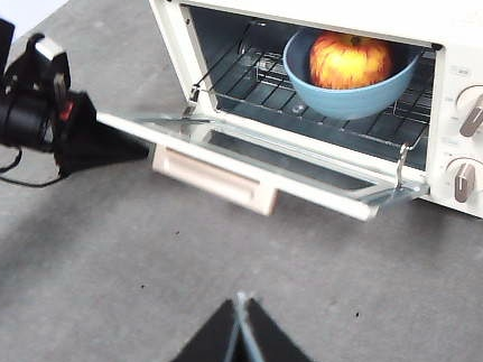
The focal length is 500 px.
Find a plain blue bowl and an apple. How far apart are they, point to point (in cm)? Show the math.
Plain blue bowl: at (351, 103), depth ~ 44.2 cm
Apple: at (346, 61), depth ~ 43.9 cm
Gap across the image ~ 3.7 cm
Depth gap = 44.2 - 43.9 = 0.3 cm
Straight-line distance = sqrt(gap across the image**2 + depth gap**2) = sqrt(3.7**2 + 0.3**2) = 3.7 cm
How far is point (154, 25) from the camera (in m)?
0.865
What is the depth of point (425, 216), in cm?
51.2
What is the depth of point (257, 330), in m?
0.109
